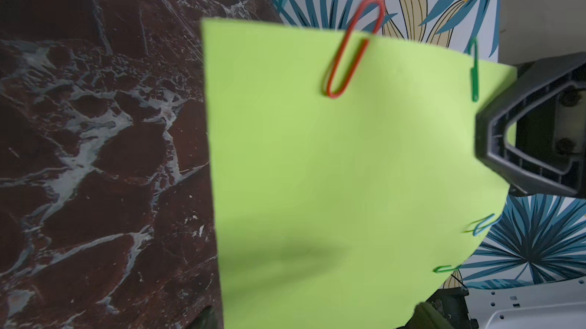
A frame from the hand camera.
<question>How much should the end effector move right or left, up or down, and forward or back to get to the red paperclip @ [350, 51]?
[A] right 0.8 cm / up 8.5 cm / forward 0.0 cm [B] right 0.8 cm / down 8.5 cm / forward 0.0 cm</question>
<answer>[A] right 0.8 cm / up 8.5 cm / forward 0.0 cm</answer>
